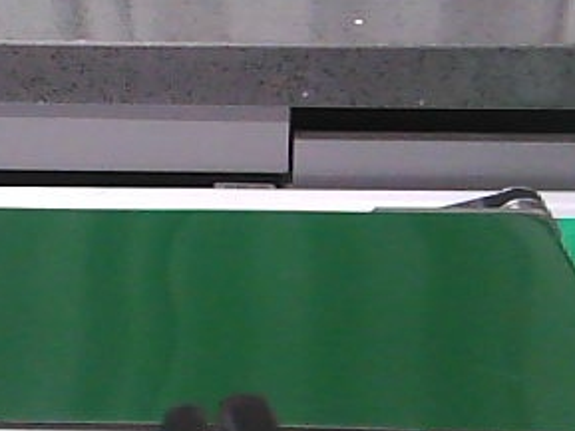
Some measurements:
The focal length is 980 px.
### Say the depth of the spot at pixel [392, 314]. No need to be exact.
360 millimetres

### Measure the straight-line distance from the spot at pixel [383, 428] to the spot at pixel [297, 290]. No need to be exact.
82 millimetres

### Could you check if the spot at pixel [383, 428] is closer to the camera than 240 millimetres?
no

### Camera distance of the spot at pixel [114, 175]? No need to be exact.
620 millimetres

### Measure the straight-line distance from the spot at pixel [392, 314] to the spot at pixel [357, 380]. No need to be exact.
43 millimetres

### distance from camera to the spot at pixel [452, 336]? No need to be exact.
349 millimetres

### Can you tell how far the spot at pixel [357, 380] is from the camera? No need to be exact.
323 millimetres

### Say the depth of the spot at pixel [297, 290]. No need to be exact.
372 millimetres

